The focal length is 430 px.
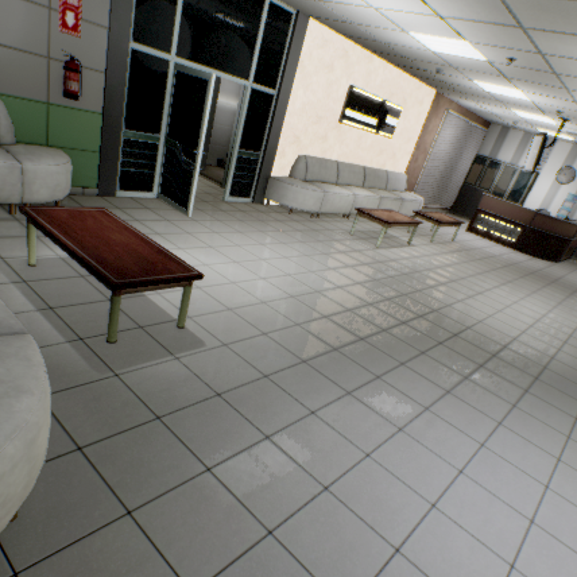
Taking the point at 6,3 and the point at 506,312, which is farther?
the point at 506,312

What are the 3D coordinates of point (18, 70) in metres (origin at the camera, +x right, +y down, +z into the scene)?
(-3.15, -2.48, 5.28)

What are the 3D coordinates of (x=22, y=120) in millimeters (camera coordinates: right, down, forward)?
(-3271, -2011, 5494)

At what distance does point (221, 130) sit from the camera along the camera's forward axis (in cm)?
1177

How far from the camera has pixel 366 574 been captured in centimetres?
200

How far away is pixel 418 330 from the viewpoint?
519 cm

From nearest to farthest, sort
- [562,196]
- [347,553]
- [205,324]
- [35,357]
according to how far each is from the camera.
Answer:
[35,357] < [347,553] < [205,324] < [562,196]

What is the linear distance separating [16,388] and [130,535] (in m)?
0.84

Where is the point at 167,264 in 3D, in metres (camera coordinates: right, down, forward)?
(-0.98, -0.17, 3.52)

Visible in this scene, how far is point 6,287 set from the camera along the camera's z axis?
3518 mm

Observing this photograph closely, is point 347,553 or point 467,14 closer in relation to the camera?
point 347,553

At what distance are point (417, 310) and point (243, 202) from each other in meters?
4.48

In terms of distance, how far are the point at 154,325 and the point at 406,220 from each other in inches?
267

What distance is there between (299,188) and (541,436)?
6442 millimetres

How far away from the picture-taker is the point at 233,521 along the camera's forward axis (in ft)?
6.82

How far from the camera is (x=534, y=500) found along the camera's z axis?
2885mm

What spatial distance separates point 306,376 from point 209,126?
8.39 metres

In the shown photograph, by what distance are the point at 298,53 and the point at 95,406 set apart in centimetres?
764

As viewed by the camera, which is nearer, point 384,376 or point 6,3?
point 384,376

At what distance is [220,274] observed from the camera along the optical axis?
5081 mm

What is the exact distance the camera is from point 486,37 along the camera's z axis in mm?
5969

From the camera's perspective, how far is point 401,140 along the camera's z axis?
40.6 feet

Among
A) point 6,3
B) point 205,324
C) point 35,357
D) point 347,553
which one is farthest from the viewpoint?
point 6,3
